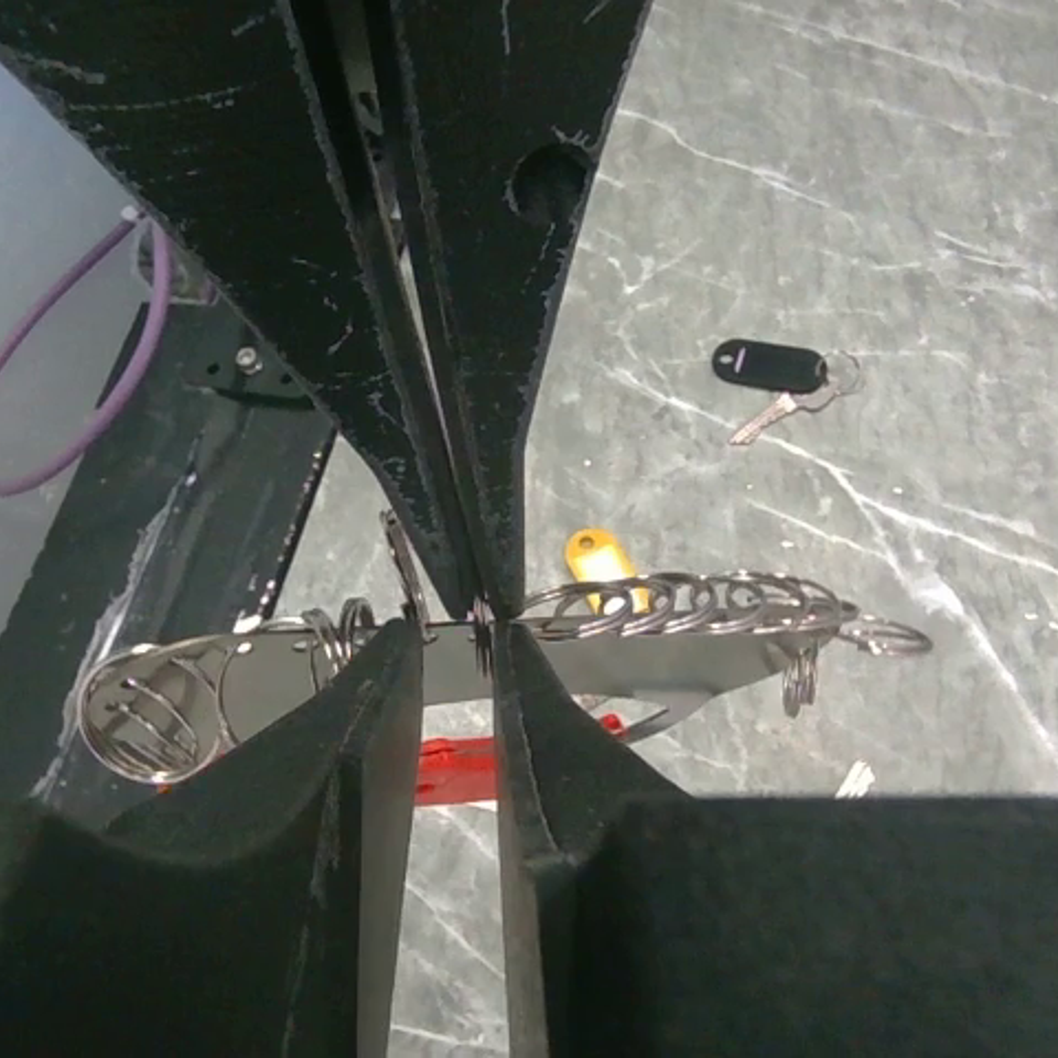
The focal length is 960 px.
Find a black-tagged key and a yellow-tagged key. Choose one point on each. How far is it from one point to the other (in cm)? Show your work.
Black-tagged key: at (761, 364), depth ≈ 41.7 cm
Yellow-tagged key: at (598, 556), depth ≈ 39.1 cm
Difference across the image ≈ 11.1 cm
Depth difference = 41.7 - 39.1 = 2.6 cm
Straight-line distance = √(difference across the image² + depth difference²) = √(11.1² + 2.6²) = 11.4 cm
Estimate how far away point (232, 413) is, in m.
0.456
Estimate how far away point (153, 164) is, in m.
0.081
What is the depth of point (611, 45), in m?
0.079
